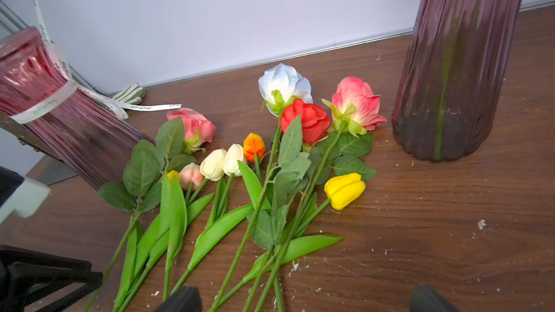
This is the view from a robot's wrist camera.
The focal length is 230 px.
Operator: Do you know how wide the yellow tulip located at (x=344, y=187) is? Tell me briefly.
Robot: roughly 3.0 centimeters
Operator: Give me the range from the camera to the orange tulip located at (x=254, y=143). Tell me briefly.
Robot: 34.2 centimeters or so.
Operator: how long the yellow tulip located at (x=344, y=187) in real life
Tell me briefly.
Robot: Approximately 4.2 centimeters.
Operator: How far away does the yellow tulip located at (x=344, y=187) sit from the point where this was shot? Tell me briefly.
Robot: Roughly 25.6 centimeters from the viewpoint.
